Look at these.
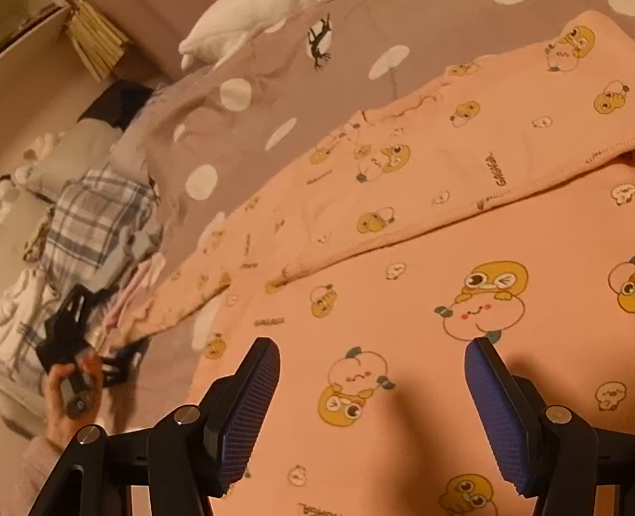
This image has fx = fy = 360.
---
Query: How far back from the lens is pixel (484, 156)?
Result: 18.8 cm
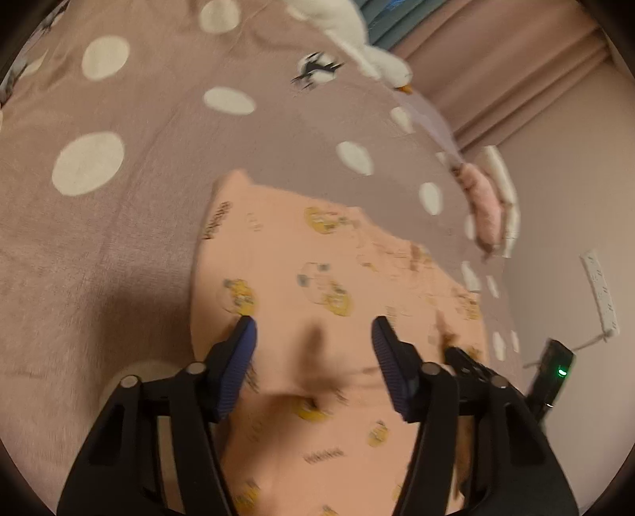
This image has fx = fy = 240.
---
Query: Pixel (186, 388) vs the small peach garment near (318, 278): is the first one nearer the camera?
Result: Yes
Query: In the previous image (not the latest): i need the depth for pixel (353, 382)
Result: 17.0 cm
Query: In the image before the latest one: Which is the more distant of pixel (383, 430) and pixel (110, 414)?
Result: Pixel (110, 414)
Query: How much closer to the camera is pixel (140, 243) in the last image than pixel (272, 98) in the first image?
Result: 44.8 cm
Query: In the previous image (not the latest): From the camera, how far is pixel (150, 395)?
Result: 34.1 cm
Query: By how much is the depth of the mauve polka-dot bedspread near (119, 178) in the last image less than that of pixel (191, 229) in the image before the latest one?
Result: 42.7 cm
